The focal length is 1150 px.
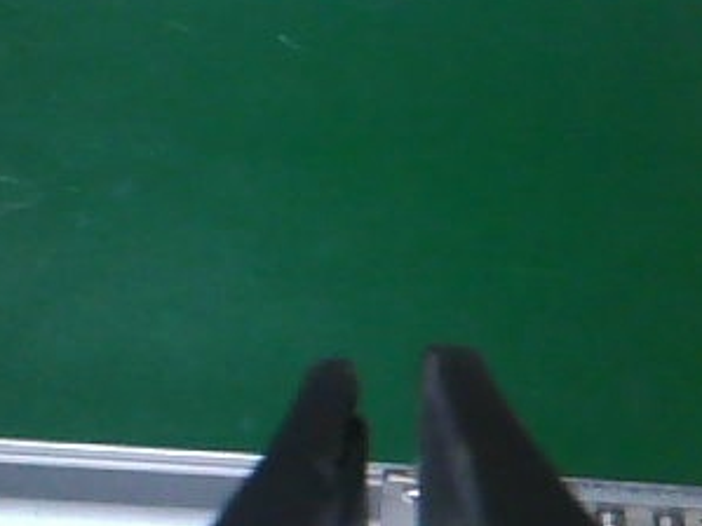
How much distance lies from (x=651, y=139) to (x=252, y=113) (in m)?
0.108

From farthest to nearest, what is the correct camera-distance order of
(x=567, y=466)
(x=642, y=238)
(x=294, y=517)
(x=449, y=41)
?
(x=449, y=41), (x=642, y=238), (x=567, y=466), (x=294, y=517)

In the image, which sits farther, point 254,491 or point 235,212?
point 235,212

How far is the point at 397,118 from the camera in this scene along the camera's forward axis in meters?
0.311

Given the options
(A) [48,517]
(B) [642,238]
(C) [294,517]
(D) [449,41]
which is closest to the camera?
(C) [294,517]

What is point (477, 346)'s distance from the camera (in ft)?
0.945

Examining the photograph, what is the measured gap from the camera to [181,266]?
29.6cm

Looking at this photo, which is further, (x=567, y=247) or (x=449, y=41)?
(x=449, y=41)

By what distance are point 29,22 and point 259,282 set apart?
0.102 m

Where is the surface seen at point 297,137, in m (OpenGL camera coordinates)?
(-0.015, 0.034, -0.309)

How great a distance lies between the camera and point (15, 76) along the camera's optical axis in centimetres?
31.6

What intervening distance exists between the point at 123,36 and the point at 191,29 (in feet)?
0.062

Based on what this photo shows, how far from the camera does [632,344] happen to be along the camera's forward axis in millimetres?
287

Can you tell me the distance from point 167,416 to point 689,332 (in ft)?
0.422

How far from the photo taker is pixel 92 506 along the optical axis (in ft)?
1.128

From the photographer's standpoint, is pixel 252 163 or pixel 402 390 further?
pixel 252 163

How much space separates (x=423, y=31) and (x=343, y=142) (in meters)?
0.041

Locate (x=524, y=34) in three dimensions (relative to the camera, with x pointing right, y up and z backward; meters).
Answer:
(0.049, 0.064, -0.320)

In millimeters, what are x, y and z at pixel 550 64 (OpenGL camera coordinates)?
(55, 55, -316)

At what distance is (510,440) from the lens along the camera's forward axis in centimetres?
9.5

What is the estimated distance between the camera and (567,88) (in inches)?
12.35

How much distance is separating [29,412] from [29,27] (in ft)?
0.355

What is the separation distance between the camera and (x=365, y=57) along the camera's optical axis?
1.042 ft
